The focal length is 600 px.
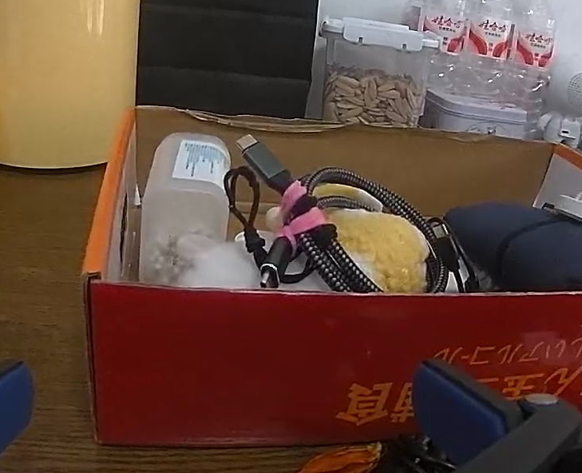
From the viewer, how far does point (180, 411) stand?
0.198m

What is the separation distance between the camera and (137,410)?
0.195 m

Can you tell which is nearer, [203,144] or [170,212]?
[170,212]

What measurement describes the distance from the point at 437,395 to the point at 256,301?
71 mm

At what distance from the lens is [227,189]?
0.252 meters

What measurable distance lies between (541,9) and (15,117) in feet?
2.020

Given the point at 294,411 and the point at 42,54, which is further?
the point at 42,54

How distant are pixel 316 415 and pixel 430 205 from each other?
0.268 m

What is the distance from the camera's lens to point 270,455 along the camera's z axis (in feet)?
0.694

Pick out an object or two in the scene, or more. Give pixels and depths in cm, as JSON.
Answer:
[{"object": "dried orange petal", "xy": [336, 467], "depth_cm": 20.0}, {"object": "red cardboard box", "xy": [388, 347], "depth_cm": 19.9}, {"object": "yellow jug", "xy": [61, 4], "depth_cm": 39.4}]

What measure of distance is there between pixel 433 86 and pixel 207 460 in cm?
55.8

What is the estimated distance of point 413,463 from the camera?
0.639ft

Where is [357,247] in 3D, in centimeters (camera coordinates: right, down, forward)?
(2.9, 0.5, 26.1)

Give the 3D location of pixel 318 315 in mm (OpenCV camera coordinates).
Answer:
(9, 25, 187)

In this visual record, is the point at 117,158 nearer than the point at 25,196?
Yes

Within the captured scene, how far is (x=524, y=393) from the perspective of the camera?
0.745 ft

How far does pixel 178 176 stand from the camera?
0.277 m

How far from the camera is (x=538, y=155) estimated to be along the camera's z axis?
1.453ft
